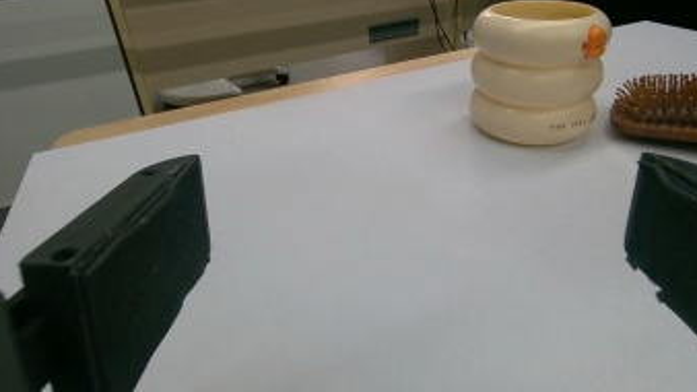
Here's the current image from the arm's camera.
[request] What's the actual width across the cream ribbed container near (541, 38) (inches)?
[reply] 3.9 in
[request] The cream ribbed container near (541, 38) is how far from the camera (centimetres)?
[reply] 31.5 cm
